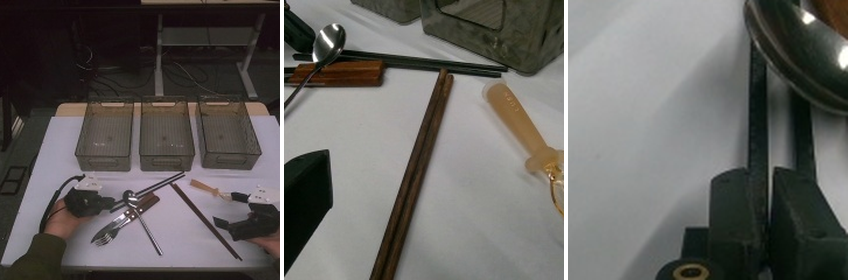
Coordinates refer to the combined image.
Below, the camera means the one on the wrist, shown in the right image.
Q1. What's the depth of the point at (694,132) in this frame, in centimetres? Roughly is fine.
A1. 13 centimetres

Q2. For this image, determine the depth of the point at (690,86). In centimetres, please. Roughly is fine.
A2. 14 centimetres

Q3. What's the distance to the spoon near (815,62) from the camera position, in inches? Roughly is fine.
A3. 4 inches

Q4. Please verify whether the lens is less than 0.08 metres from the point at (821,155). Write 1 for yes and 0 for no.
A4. 0

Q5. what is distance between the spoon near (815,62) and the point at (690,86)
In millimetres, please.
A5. 44 millimetres

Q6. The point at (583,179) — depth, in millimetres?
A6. 123 millimetres

